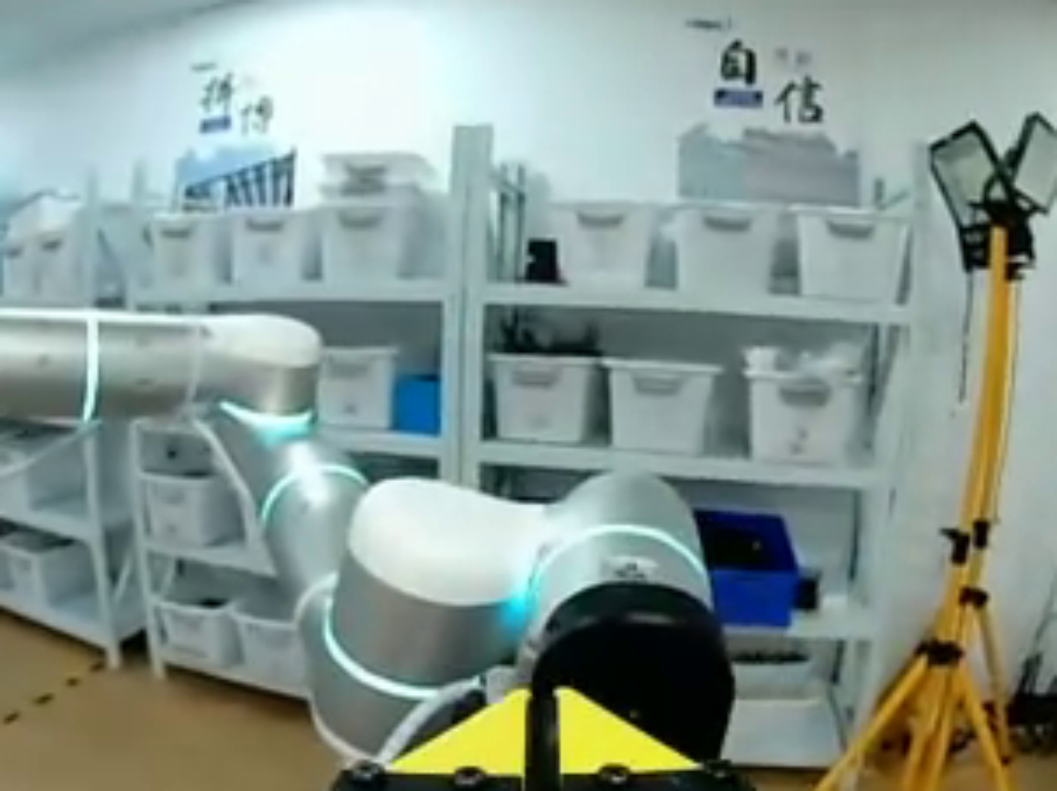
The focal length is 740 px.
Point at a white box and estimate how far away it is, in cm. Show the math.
Position in the image: (659, 400)
Edge pixels: (610, 402), (708, 410)
Size in the image = √((708 − 610)² + (410 − 402)²) = 98 px
Physical size ≈ 24.9 cm
Depth = focal length × physical size / size in the image = 740 × 24.9 / 98 = 188.0 cm
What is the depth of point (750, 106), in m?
2.170
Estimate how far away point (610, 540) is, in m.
0.371
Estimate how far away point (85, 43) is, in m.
2.682
